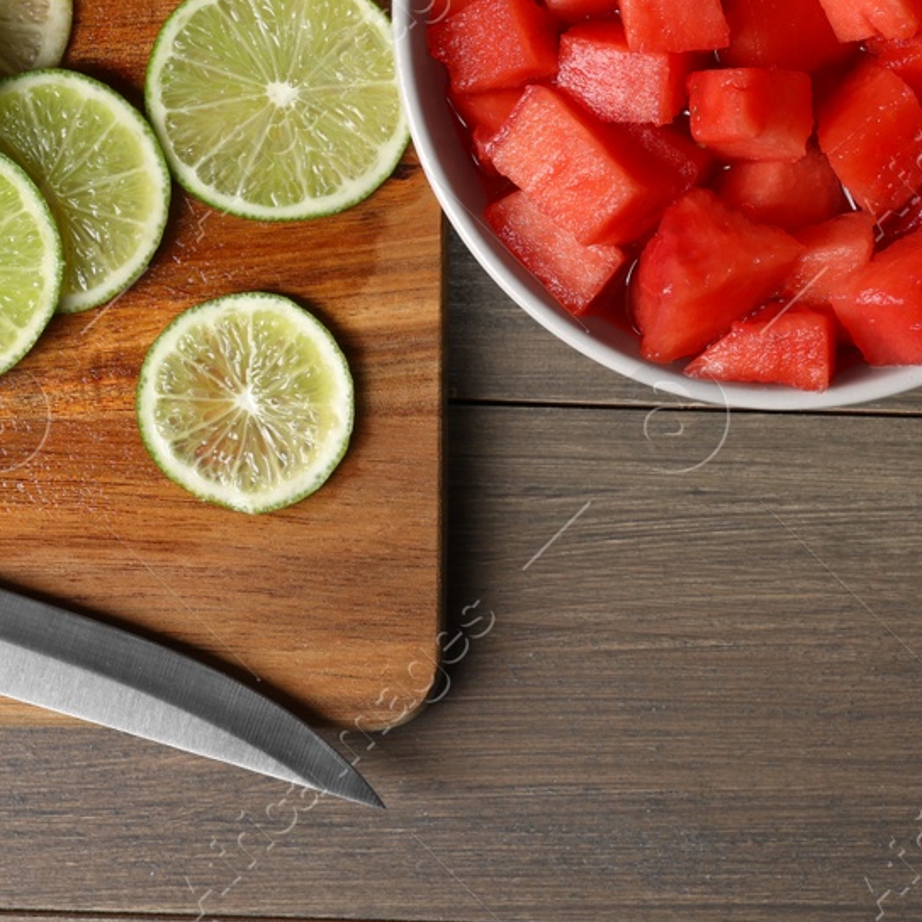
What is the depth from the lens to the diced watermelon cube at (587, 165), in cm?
73.9
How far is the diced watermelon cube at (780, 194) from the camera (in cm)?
74.2
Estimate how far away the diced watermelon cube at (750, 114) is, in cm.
73.3
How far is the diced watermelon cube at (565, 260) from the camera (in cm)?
74.4
